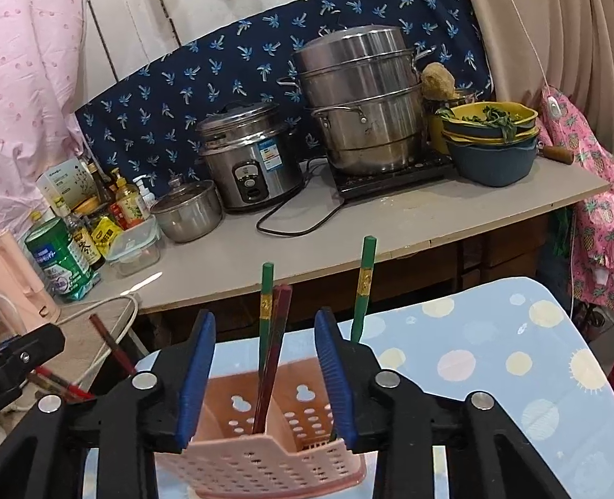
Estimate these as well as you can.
The distance between the camera and the dark red chopstick at (273, 348) comes out to 0.206 metres.
Of the point at (405, 130) and the point at (444, 53), the more distant from the viewpoint is the point at (444, 53).
Between the point at (392, 360) and the point at (110, 118), the object deeper in the scene is the point at (110, 118).
The straight-line distance between the dark red chopstick at (273, 348) and the point at (392, 360) is 0.229 metres.
Measured in 3D, the distance from the point at (505, 24) to the point at (110, 118) is 1.361 metres.
The scene depth at the point at (505, 24) is 0.667 metres.
The point at (469, 259) lies at a distance from the point at (444, 53) of about 0.621 metres.
In this image, the depth of the point at (401, 134) is roughly 0.652 metres.
